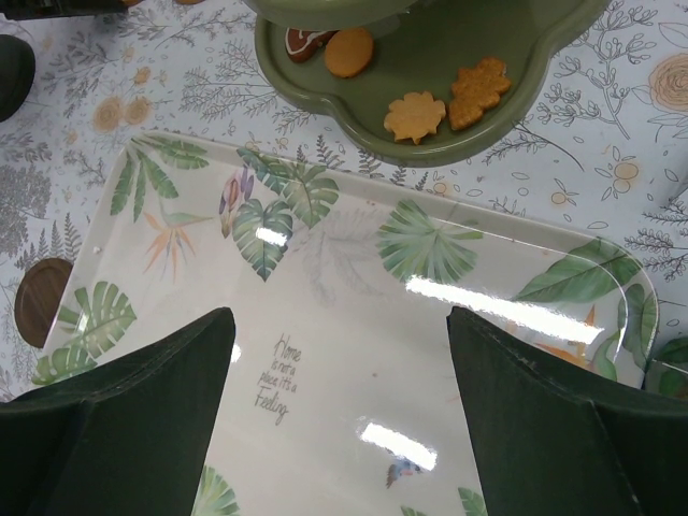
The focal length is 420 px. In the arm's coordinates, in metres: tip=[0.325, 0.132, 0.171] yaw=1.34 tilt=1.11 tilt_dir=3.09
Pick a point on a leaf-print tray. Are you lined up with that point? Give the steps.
Leaf-print tray: at (340, 271)
Going straight down, the gripper lands at: (418, 333)
Gap right in the image ≈ -0.056 m
Gap up in the image ≈ 0.046 m
Image right, in the arm's axes = (cos(yaw), sin(yaw)) = (cos(1.34), sin(1.34)) = (0.229, 0.973)
Image up, in the arm's axes = (-sin(yaw), cos(yaw)) = (-0.973, 0.229)
Move = gap right * image right + gap up * image up = -0.056 * (0.229, 0.973) + 0.046 * (-0.973, 0.229) = (-0.058, -0.044) m
New position = tip + move = (0.325, 0.132) + (-0.058, -0.044) = (0.267, 0.088) m
Length of the move = sqrt((-0.058)^2 + (-0.044)^2) = 0.073 m
Lined up (within 0.02 m)? 0.073 >= 0.02, so no
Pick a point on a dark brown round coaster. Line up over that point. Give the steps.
Dark brown round coaster: at (41, 287)
Going straight down, the gripper lands at: (418, 333)
Gap right in the image ≈ -0.378 m
Gap up in the image ≈ 0.050 m
Image right, in the arm's axes = (cos(yaw), sin(yaw)) = (cos(1.34), sin(1.34)) = (0.229, 0.973)
Image up, in the arm's axes = (-sin(yaw), cos(yaw)) = (-0.973, 0.229)
Move = gap right * image right + gap up * image up = -0.378 * (0.229, 0.973) + 0.050 * (-0.973, 0.229) = (-0.135, -0.356) m
New position = tip + move = (0.325, 0.132) + (-0.135, -0.356) = (0.190, -0.224) m
Length of the move = sqrt((-0.135)^2 + (-0.356)^2) = 0.381 m
Lined up before moving (within 0.02 m)? 0.381 >= 0.02, so no
